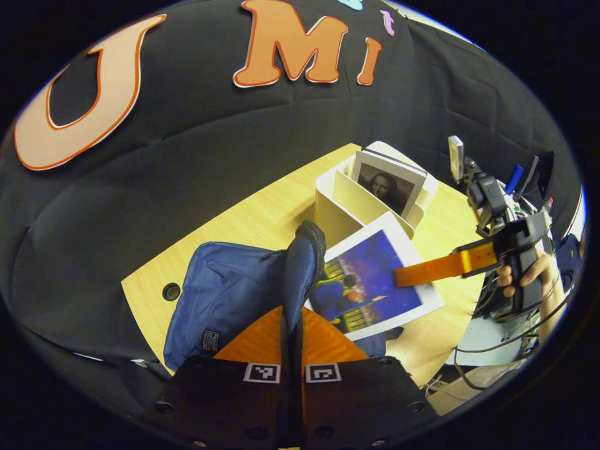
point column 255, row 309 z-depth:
0.301 metres
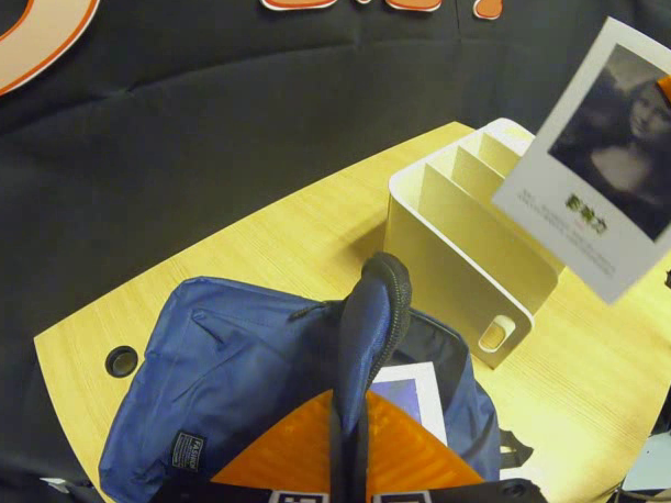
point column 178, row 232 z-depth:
0.522 metres
